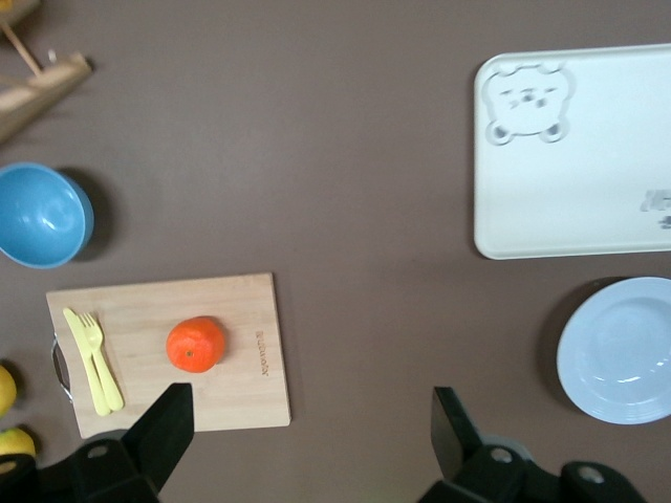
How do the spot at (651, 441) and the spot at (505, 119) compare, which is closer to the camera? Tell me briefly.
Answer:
The spot at (505, 119) is the nearer one.
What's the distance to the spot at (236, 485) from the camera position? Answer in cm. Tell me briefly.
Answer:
Depth: 65.3 centimeters.
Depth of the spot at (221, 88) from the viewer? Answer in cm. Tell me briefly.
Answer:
The spot at (221, 88) sits about 53.5 centimeters away.
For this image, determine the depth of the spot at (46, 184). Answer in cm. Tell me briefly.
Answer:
Depth: 54.3 centimeters.
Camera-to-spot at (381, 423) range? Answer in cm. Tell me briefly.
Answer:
It's roughly 62.7 centimeters from the lens.
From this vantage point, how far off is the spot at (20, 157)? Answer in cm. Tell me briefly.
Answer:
Roughly 55.8 centimeters.
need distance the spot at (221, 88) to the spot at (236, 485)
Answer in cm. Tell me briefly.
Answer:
About 60.6 centimeters.
